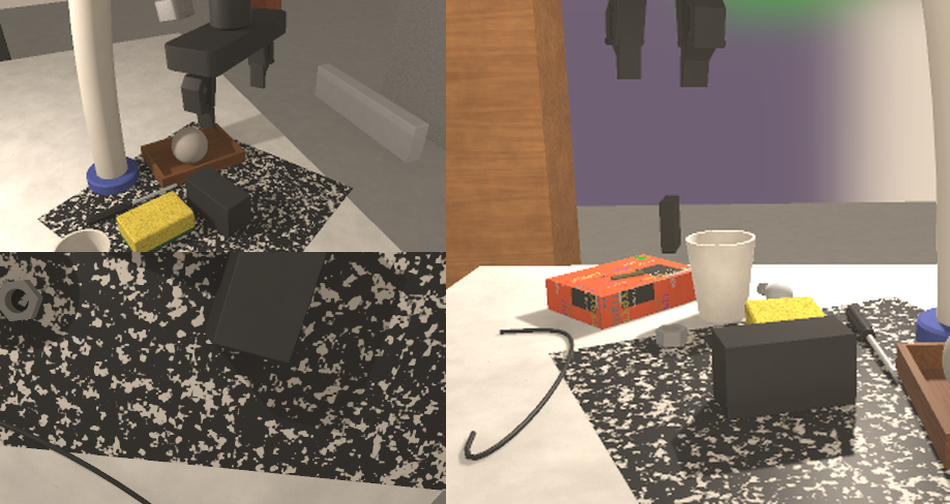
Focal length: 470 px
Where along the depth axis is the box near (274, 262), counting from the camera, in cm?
27 cm
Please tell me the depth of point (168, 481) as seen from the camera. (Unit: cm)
35 cm
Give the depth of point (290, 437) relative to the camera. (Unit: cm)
36 cm
